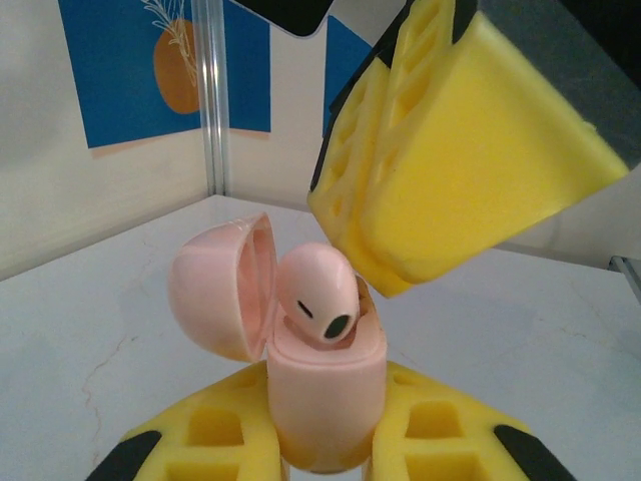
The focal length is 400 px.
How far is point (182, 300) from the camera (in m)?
0.063
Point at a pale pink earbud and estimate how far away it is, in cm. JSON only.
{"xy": [315, 296], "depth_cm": 6.1}
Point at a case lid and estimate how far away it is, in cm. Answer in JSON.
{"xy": [214, 286], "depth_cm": 6.1}
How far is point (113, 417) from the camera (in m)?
0.295
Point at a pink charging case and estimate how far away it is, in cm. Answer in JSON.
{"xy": [326, 401], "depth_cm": 5.9}
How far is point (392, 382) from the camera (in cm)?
7.4
